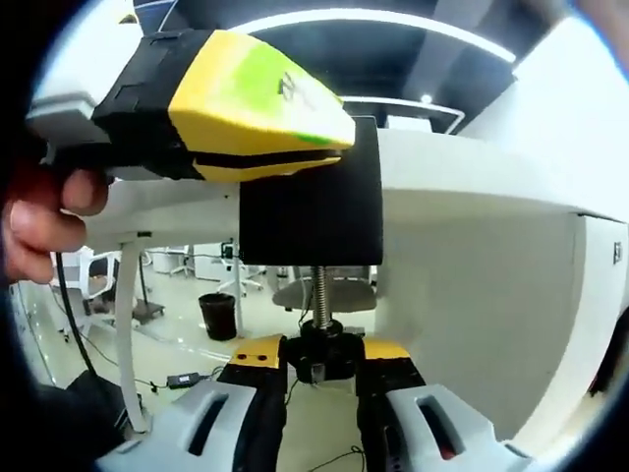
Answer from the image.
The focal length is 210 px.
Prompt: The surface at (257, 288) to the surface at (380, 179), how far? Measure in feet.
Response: 9.1 ft.

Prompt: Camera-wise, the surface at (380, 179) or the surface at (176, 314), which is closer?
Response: The surface at (380, 179).

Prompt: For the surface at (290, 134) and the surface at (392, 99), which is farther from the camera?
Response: The surface at (392, 99).

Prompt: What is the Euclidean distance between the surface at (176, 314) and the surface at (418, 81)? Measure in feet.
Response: 13.2 ft.

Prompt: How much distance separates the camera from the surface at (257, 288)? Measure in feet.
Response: 8.5 ft.

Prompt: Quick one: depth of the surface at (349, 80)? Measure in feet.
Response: 7.6 ft.

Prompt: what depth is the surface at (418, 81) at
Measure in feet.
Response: 6.9 ft.

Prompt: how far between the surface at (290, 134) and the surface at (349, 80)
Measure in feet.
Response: 10.4 ft.

